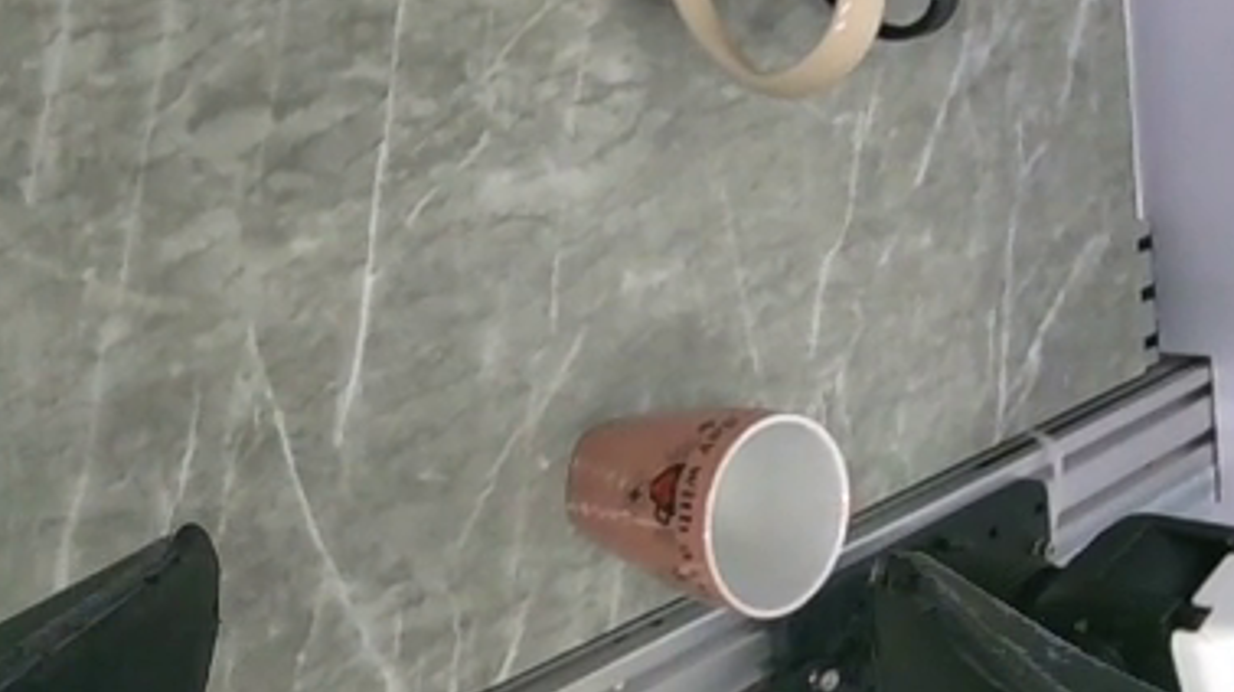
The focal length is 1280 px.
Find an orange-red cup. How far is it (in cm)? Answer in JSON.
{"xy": [703, 514], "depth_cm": 39.9}
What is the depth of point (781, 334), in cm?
54.1
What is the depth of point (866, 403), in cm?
58.1
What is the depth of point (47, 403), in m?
0.360
